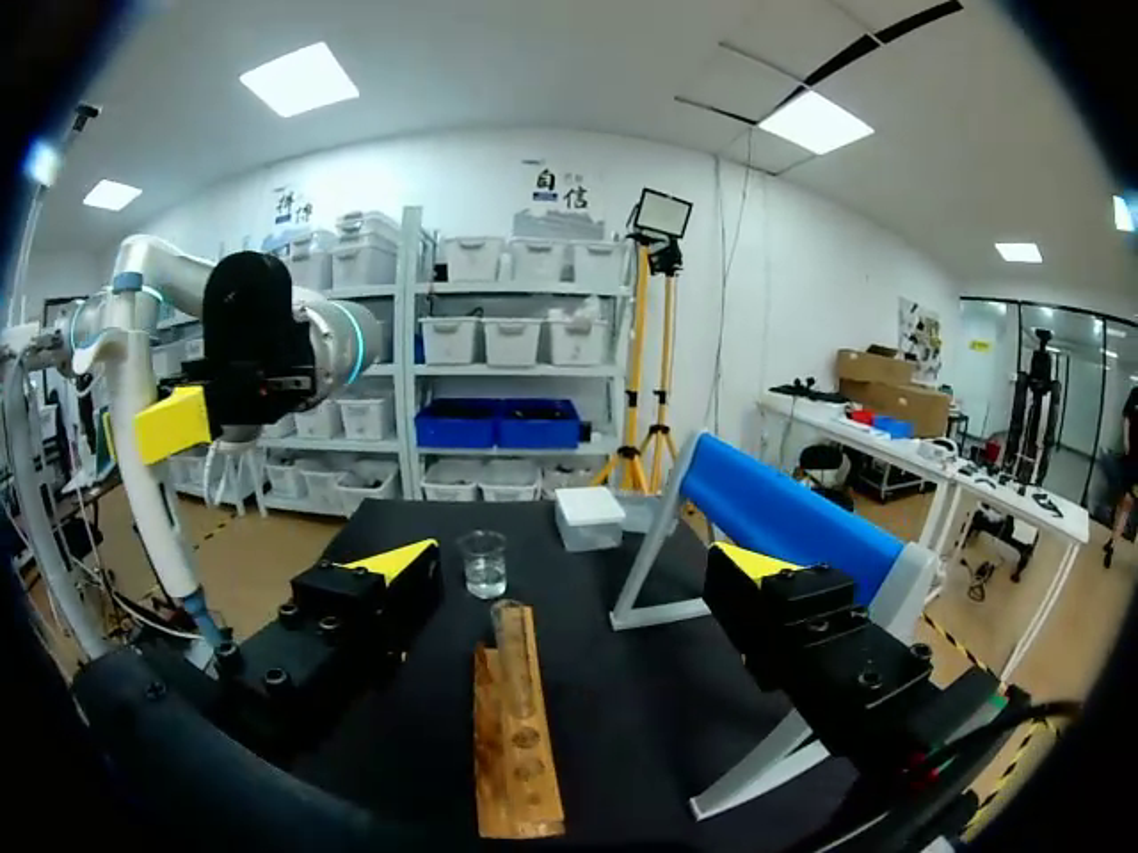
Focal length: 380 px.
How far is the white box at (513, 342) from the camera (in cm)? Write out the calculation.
True span ≈ 24.7 cm
Edge pixels: (486, 342), (537, 342)
Span in pixels = 537 - 486 = 51 px
Distance from the camera = focal length × true span / span in pixels = 380 × 24.7 / 51 = 184.0 cm
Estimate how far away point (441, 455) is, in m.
2.183
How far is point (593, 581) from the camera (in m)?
0.533
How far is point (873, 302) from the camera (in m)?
2.734
